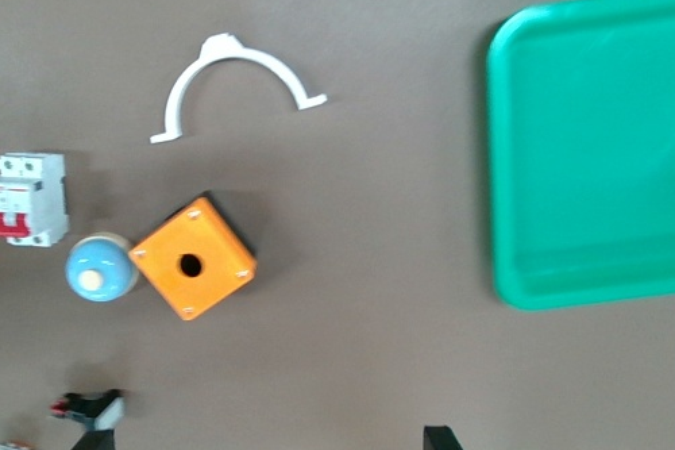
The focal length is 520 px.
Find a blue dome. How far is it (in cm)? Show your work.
Position in the image: (96, 266)
Edge pixels: (89, 236), (111, 300)
Apparent span = sqrt((111 - 89)**2 + (300 - 236)**2) = 68 px
True span ~ 6.1 cm
Distance from the camera = focal length * true span / apparent span = 520 * 6.1 / 68 = 46.6 cm
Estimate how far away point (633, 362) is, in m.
0.535
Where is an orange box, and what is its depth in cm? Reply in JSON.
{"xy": [195, 260], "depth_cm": 44.7}
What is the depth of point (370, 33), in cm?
43.6
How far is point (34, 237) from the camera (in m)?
0.430
